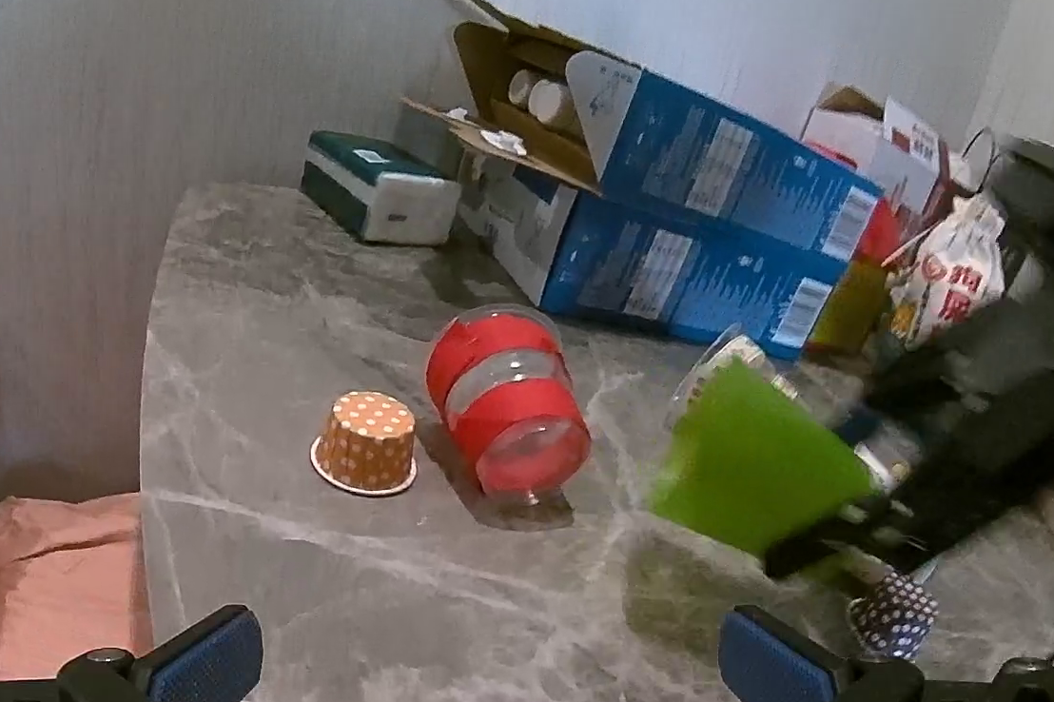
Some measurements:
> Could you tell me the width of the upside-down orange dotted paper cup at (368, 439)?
4.3 centimeters.
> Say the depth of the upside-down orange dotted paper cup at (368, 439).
28.8 centimeters.
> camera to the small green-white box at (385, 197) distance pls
52.8 centimeters.
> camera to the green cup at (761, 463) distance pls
25.5 centimeters.
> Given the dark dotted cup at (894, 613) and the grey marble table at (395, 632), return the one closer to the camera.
The grey marble table.
